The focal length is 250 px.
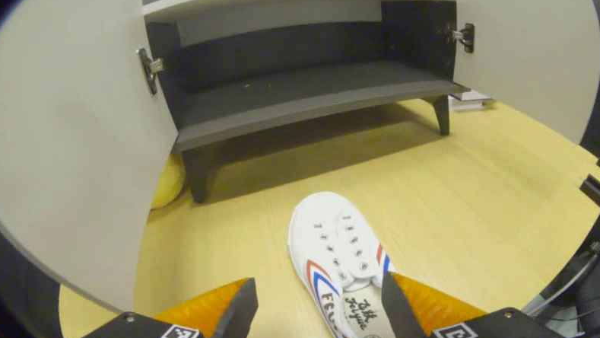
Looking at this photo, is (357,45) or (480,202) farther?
(357,45)

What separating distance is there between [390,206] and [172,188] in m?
0.31

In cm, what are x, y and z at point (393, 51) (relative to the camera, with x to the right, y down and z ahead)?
(21.8, -31.9, 48.4)

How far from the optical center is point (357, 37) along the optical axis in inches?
18.98

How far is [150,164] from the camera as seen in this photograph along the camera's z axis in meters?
0.20

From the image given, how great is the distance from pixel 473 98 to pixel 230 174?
0.57 metres

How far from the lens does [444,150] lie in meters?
0.36

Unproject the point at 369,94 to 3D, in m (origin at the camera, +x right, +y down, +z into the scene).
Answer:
(0.094, -0.115, 0.307)

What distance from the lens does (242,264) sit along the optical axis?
0.824ft

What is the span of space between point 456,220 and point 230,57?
1.713ft

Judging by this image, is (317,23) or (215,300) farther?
(317,23)

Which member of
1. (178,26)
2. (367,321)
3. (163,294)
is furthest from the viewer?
(178,26)

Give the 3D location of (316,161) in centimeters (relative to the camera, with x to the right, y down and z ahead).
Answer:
(2.7, -1.3, 38.9)

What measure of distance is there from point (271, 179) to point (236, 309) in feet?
0.88

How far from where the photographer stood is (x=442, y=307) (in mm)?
87

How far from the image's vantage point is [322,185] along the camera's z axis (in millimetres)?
342

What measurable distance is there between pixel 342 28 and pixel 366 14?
0.07 m

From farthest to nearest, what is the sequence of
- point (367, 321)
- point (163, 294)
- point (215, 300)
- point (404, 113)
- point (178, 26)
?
1. point (404, 113)
2. point (178, 26)
3. point (163, 294)
4. point (367, 321)
5. point (215, 300)

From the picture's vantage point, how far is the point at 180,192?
37.0cm

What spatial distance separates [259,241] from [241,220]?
0.155 feet

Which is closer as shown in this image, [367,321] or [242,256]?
[367,321]

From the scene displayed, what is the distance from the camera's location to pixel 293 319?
0.19 m

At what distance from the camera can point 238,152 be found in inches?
17.37
